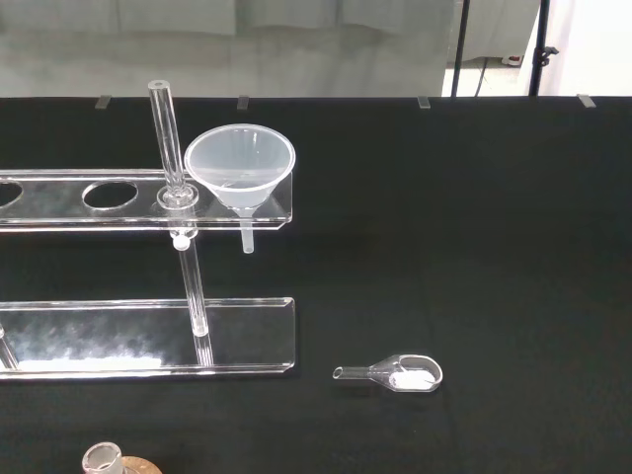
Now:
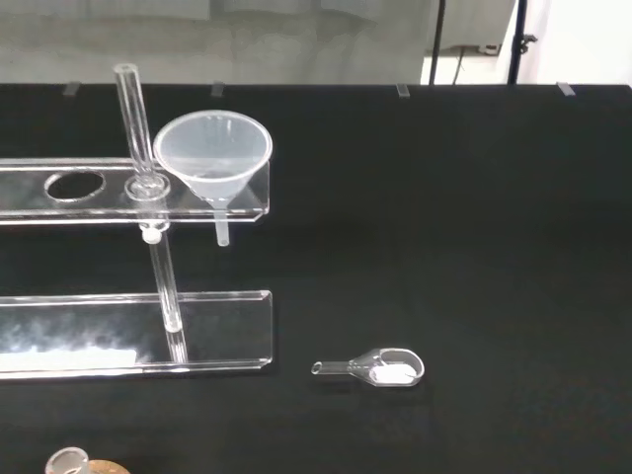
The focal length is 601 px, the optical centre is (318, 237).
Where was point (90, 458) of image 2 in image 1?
[123, 454]
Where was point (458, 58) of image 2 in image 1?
[481, 70]
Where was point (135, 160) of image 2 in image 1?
[167, 171]
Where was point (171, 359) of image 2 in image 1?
[198, 362]
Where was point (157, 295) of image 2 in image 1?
[185, 301]
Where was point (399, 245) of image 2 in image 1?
[419, 254]
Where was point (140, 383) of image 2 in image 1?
[169, 385]
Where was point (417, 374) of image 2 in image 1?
[435, 380]
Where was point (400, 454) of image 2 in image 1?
[418, 457]
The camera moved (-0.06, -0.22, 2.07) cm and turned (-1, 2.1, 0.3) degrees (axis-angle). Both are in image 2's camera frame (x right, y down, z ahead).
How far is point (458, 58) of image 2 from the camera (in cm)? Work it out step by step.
Match in image 1: (481, 70)
Lens distortion: small
Without the rotation = (481, 70) rotated by (1, -2.1, -0.3) degrees = (457, 59)
Parallax in x = 457 - 458 = -1 px, too small to triangulate
Estimated depth: about 258.9 cm
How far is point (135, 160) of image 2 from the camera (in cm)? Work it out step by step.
Match in image 1: (167, 171)
Lens distortion: small
Without the rotation = (167, 171) rotated by (1, -2.1, -0.3) degrees = (143, 161)
Parallax in x = 143 - 135 = 8 px, too small to triangulate
Estimated depth: about 47.6 cm
